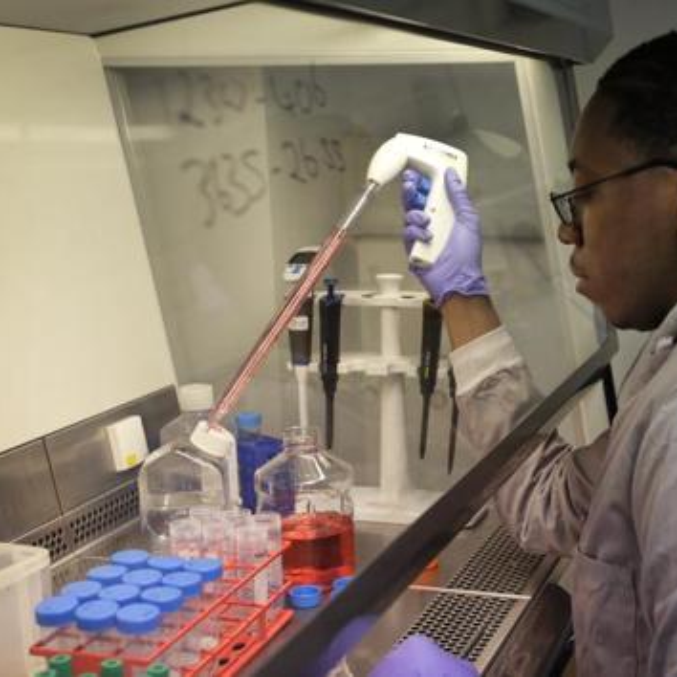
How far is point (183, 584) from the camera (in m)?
0.801
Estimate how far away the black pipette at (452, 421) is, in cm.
144.9
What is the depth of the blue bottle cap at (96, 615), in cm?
73.2
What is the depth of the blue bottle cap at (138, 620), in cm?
72.8
